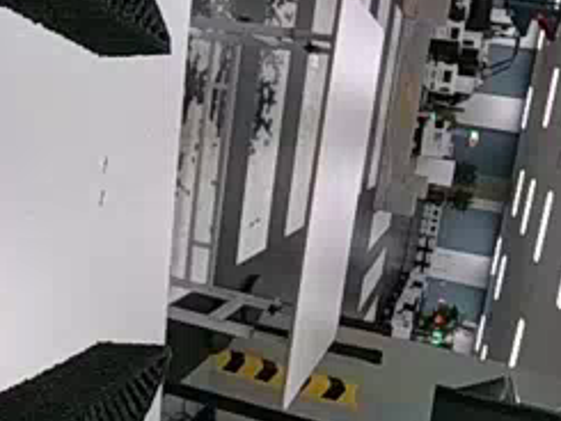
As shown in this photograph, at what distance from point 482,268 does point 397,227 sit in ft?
10.90

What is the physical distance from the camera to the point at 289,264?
3.68 meters

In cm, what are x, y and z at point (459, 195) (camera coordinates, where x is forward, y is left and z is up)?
(1097.4, -411.8, 33.9)

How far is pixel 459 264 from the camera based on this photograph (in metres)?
11.22

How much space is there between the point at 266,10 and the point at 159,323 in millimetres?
2131

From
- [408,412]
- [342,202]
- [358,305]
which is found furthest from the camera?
[358,305]

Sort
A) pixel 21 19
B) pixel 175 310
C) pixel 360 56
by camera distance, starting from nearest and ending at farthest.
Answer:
pixel 21 19
pixel 360 56
pixel 175 310

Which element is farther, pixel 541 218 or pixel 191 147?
pixel 541 218

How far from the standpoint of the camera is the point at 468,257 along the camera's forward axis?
36.371 feet

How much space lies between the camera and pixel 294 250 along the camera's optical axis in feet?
12.24

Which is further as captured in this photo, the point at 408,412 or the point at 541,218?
the point at 541,218

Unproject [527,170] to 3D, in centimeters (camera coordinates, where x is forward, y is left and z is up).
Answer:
(945.1, -502.0, 81.1)

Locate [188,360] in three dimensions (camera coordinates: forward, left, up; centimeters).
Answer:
(248.6, 42.5, -72.0)

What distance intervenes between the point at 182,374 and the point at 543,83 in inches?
376.63

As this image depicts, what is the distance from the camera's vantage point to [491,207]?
10.79m

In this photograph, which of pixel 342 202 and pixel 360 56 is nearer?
pixel 360 56

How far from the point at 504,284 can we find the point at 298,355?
9.23 metres

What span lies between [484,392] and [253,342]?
4.263ft

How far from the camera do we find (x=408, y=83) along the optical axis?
6.44 m

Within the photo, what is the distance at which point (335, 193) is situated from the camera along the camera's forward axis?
4.975 feet

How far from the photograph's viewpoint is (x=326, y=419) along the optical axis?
252.6 cm

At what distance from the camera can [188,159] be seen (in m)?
2.14

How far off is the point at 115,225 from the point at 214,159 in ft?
5.81
